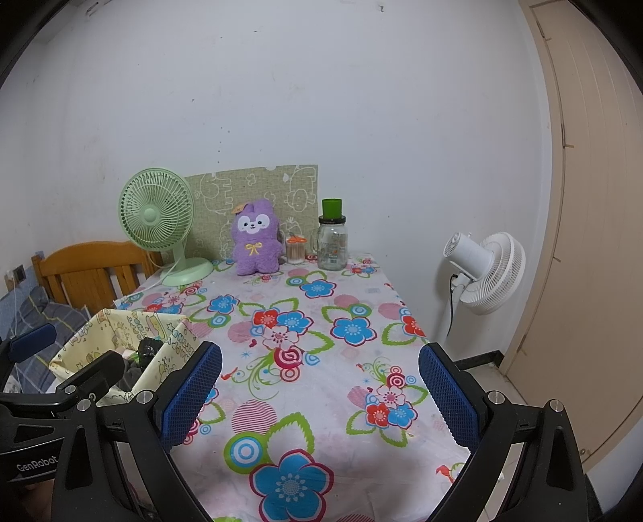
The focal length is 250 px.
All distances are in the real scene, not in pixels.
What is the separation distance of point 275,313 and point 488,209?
859 millimetres

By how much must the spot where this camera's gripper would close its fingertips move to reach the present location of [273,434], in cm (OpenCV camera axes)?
(-5.4, 14.9, 11.3)

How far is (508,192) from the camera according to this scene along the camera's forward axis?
2.434 feet

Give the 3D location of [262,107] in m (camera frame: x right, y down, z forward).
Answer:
(-0.169, -0.496, 0.598)

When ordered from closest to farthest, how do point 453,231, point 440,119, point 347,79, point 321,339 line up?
1. point 321,339
2. point 347,79
3. point 440,119
4. point 453,231

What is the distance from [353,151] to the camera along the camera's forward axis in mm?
676

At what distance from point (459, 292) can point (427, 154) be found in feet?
1.530

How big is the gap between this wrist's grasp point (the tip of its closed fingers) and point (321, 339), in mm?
286

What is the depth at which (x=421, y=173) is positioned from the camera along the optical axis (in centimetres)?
71.1

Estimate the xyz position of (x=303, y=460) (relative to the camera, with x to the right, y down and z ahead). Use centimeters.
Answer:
(-1.7, 19.9, 21.0)

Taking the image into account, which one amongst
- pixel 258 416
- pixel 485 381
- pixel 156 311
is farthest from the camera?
pixel 485 381

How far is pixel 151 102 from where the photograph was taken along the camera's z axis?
20.63 inches

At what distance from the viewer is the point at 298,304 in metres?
0.510

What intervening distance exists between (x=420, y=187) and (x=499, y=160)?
397mm

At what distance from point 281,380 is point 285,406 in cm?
4.6

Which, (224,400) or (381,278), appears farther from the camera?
(381,278)

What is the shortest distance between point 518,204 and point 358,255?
75.3 centimetres

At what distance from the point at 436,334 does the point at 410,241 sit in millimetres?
464

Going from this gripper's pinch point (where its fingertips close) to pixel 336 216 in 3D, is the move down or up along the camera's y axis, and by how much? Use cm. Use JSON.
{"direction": "up", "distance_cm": 18.5}

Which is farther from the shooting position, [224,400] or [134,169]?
[134,169]

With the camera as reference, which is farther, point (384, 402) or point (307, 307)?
point (307, 307)

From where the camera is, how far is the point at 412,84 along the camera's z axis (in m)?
0.581

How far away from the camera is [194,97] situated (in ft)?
1.805

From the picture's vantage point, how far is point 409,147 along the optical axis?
67.5 cm

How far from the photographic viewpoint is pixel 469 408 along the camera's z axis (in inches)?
2.39

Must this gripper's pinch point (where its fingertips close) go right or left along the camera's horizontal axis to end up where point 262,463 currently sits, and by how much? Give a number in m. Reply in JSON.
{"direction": "left", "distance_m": 0.062}

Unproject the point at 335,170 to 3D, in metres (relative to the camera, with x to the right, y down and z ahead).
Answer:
(0.048, -0.314, 0.696)
